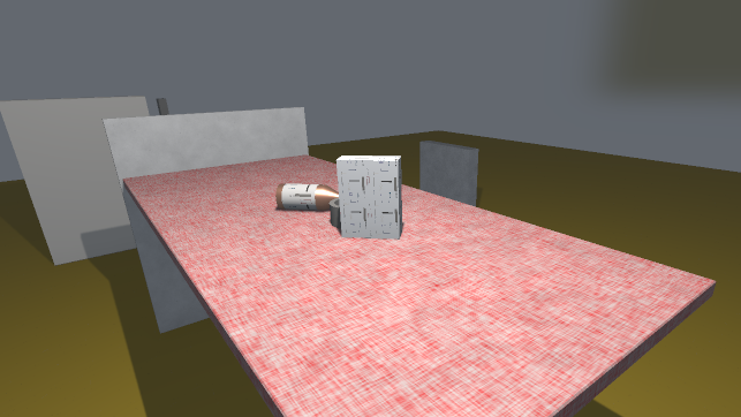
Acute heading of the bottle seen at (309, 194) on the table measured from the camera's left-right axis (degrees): 13
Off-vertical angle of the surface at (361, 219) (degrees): 0
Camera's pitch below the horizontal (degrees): 17
